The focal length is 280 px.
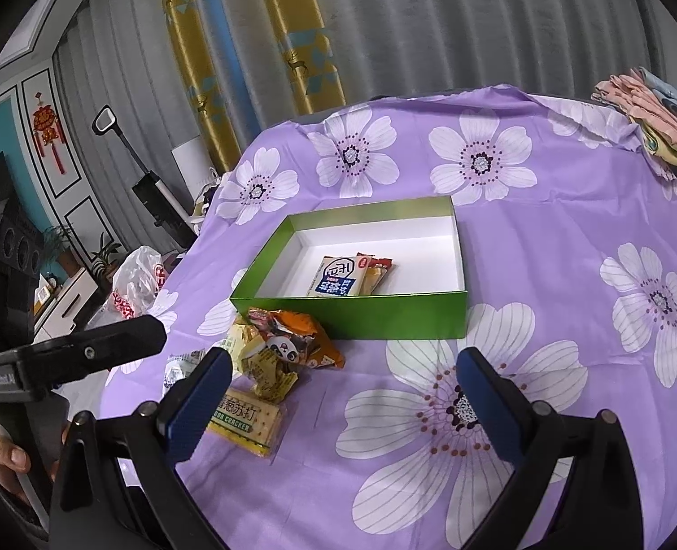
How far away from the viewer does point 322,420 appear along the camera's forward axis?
9.42 inches

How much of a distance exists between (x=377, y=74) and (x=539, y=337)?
0.98 meters

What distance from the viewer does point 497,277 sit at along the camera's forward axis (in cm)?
30.9

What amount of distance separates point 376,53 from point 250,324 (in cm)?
97.4

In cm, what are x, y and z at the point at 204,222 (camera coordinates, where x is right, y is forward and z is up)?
(-38.4, 71.3, 14.8)

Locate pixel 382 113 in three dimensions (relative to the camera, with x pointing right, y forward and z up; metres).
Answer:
(0.097, 0.542, 0.365)

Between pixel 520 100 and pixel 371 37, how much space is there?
63.7 cm

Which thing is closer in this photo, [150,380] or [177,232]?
[150,380]

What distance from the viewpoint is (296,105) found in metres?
0.98

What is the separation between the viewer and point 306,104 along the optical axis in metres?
0.91

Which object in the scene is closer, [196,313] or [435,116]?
[196,313]

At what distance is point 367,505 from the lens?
162 millimetres

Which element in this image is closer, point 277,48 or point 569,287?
point 569,287

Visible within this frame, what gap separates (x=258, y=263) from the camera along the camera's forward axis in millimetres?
376

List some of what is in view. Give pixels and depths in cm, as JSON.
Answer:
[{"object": "plastic bag", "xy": [135, 284], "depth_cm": 73.2}, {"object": "orange panda packet", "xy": [292, 333], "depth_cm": 24.7}, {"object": "soda cracker pack", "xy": [247, 421], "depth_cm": 23.2}]

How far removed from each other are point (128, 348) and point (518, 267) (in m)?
0.39

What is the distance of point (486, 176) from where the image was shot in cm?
48.3

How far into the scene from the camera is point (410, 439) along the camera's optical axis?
20.0cm
